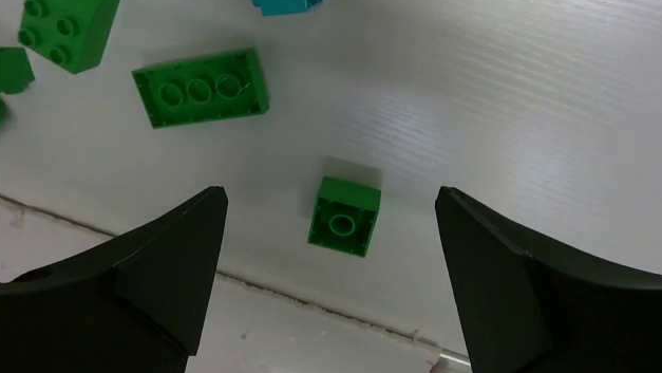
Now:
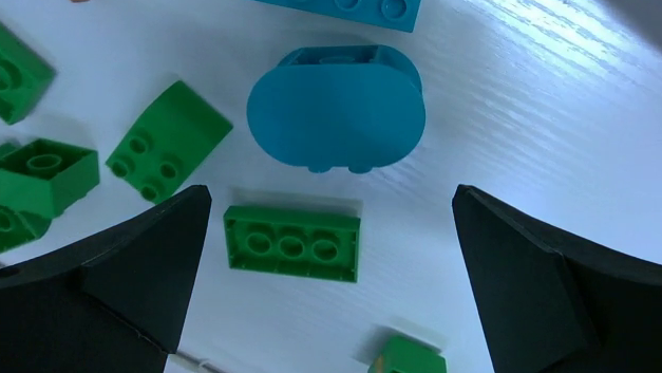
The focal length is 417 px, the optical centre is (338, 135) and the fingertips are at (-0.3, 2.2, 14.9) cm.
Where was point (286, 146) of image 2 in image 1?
out of view
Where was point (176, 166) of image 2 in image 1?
[71, 22]
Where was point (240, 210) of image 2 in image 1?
[149, 67]
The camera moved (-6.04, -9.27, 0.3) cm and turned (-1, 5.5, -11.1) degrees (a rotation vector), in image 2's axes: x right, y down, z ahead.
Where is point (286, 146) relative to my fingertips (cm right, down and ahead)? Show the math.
Same point in image 1: out of view, so can't triangulate
Depth ≈ 15.1 cm
Right of the camera = (x - centre x) · depth / focal length = (286 - 338) · 15.1 / 417 = -1.9 cm
Down from the camera = (y - centre y) · depth / focal length = (146 - 135) · 15.1 / 417 = 0.4 cm
Offset = (right, down, depth) - fingertips = (-1.9, 0.4, 15.1) - (-0.3, 2.2, 14.9) = (-1.6, -1.8, 0.2) cm
Between the fingers? maybe
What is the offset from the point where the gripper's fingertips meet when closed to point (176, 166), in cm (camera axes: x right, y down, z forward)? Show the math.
Same point in image 1: (71, 22)
Lens distortion: small
Without the rotation = (71, 22) rotated by (1, -5.5, 11.1) degrees = (39, -51)
Parallax in y = -51 - 166 = -217 px
Pixels from centre = -51 - 135 = -186 px
Depth = (focal length · move down - pixels from centre · move ahead) / parallax = (417 · (-9.27) - (-186) · 0.3) / (-217) = (-3865.59 - (-55.8)) / (-217) = -3809.79 / (-217) = 17.6 cm
Right of the camera = (x - centre x) · depth / focal length = (176 - 338) · 17.6 / 417 = -6.8 cm
Down from the camera = (y - centre y) · depth / focal length = (166 - 135) · 17.6 / 417 = 1.3 cm
Offset = (right, down, depth) - fingertips = (-6.8, 1.3, 17.6) - (-0.3, 2.2, 14.9) = (-6.5, -0.9, 2.7) cm
Between the fingers? no
